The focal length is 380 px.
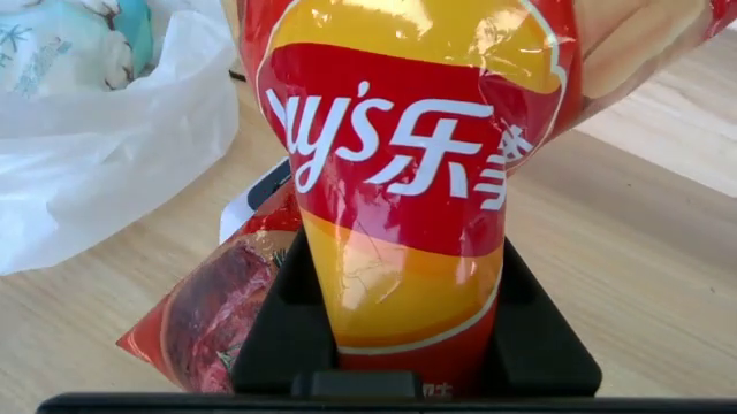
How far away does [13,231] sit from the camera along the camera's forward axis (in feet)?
0.633

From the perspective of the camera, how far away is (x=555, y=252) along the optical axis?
0.327m

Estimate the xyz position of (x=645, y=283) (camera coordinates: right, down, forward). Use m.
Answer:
(0.238, 0.066, 0.327)

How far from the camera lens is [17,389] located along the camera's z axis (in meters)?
0.175

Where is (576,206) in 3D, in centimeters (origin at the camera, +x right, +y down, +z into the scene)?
(20.5, -0.1, 37.8)

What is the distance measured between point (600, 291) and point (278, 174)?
0.272 metres

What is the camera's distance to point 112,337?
19.8cm

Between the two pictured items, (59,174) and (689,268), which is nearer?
(59,174)

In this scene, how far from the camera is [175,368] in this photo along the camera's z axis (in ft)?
0.370

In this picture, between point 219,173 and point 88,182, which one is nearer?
point 88,182

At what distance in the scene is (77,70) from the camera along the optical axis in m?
0.252

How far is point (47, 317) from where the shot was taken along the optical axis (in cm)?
19.8

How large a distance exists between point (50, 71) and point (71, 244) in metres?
0.112

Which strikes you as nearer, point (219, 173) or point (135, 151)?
point (135, 151)

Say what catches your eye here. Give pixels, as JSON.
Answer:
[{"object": "chip bag", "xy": [396, 183]}]

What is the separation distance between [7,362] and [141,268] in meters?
0.071

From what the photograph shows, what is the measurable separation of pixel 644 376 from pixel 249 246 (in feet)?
0.958

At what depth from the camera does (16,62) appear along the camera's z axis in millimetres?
217
